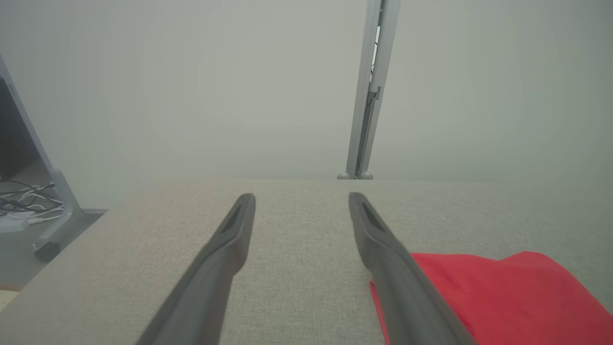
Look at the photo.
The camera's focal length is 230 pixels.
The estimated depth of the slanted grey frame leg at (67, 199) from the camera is 78 cm.
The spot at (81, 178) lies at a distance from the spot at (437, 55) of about 115 cm.
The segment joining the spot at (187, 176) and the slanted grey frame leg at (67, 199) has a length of 46 cm.
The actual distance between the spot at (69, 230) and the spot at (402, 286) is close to 109 cm.
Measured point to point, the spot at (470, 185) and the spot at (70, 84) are 103 cm apart.
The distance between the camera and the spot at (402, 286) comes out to 6 cm.
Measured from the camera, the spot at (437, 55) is 59 cm away.
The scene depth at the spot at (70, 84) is 61 cm.
